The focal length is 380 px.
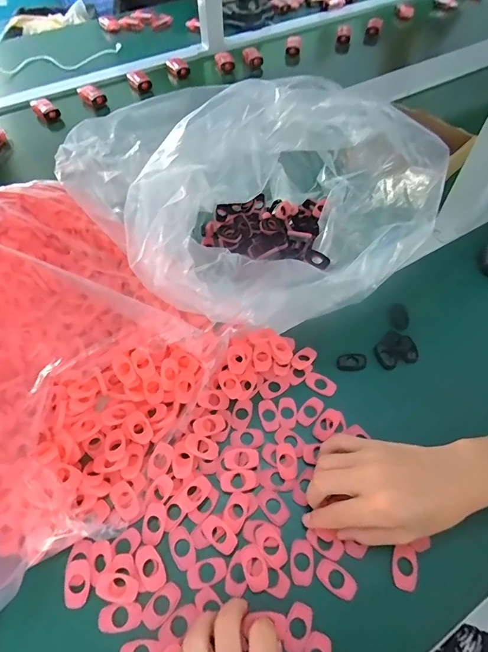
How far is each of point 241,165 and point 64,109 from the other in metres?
0.561

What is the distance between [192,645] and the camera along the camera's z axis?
0.824 feet

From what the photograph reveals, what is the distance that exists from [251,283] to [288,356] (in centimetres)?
9.0

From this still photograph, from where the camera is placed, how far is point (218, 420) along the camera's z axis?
1.255ft

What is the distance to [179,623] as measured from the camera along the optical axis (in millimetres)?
299

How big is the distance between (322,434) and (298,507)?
2.78 inches

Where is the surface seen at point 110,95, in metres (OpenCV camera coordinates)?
(-0.291, -0.500, 0.828)

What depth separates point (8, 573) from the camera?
0.914 ft

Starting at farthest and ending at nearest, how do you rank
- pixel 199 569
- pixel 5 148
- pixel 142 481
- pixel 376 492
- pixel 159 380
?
pixel 5 148 > pixel 159 380 > pixel 142 481 > pixel 199 569 > pixel 376 492

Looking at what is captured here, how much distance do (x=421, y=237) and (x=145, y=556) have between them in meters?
0.421

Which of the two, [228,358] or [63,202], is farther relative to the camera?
[63,202]

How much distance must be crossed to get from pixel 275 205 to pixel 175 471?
1.269ft

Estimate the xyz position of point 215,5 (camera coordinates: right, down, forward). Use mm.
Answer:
(-61, -701, 833)

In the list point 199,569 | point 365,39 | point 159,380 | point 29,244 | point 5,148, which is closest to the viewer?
point 199,569

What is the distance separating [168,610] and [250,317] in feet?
0.876

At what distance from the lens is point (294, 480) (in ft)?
1.151

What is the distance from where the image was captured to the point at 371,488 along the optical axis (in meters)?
0.288

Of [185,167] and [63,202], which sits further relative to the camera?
[63,202]

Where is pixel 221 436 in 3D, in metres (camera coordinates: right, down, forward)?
(-0.023, 0.110, 0.378)

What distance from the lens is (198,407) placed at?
38.6 cm

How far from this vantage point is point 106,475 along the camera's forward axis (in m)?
0.351

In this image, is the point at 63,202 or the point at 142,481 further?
the point at 63,202

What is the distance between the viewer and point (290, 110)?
0.412 meters
